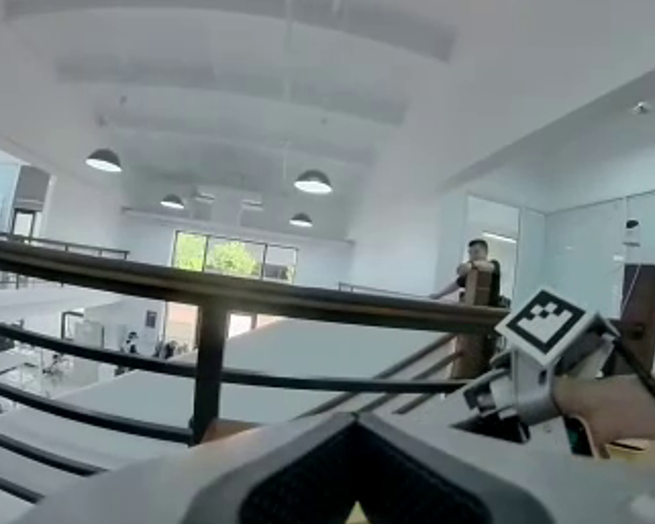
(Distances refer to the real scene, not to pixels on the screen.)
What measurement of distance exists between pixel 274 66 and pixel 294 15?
2.878 feet

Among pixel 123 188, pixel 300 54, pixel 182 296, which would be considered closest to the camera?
pixel 182 296

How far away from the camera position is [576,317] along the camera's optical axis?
20.1cm

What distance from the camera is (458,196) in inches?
125.69

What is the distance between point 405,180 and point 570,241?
211.9 cm

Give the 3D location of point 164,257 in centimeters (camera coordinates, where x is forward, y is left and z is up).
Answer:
(564.3, 315.0, 8.0)

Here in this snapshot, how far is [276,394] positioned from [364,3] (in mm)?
3429

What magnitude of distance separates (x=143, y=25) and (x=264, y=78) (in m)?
1.586

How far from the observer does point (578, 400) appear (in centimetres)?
19.3

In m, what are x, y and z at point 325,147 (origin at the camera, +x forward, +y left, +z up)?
(4.847, 0.047, 1.860)

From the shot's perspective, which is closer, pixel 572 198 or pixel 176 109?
pixel 572 198

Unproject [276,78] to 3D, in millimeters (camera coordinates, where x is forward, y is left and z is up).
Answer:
(3579, 672, 2328)

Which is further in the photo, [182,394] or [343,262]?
[343,262]

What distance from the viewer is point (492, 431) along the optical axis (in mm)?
247

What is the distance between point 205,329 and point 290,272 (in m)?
5.230

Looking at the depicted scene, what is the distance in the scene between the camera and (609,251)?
2435 millimetres

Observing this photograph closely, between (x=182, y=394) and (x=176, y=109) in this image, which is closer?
(x=182, y=394)

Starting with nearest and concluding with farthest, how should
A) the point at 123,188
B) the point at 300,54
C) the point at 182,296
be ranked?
the point at 182,296
the point at 300,54
the point at 123,188

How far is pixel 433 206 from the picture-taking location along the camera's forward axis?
319.3 centimetres

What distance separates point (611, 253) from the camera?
240.7cm

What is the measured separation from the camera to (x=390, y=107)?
3.843 meters

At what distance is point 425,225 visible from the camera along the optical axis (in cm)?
335.7

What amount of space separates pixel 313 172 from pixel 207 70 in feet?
6.396
